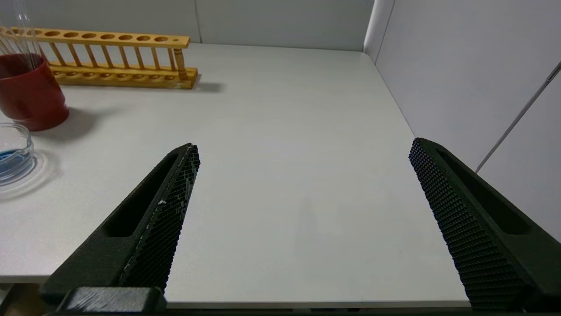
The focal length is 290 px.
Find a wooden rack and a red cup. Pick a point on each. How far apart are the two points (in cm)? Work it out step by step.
Wooden rack: pixel (82, 73), depth ≈ 52.9 cm
Red cup: pixel (32, 97), depth ≈ 39.1 cm
Difference in the image plane ≈ 8.2 cm
Depth difference = 52.9 − 39.1 = 13.8 cm
Straight-line distance = √(difference in the image plane² + depth difference²) = √(8.2² + 13.8²) = 16.1 cm
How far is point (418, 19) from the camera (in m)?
0.475
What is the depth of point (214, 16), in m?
0.651
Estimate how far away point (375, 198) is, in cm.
37.0
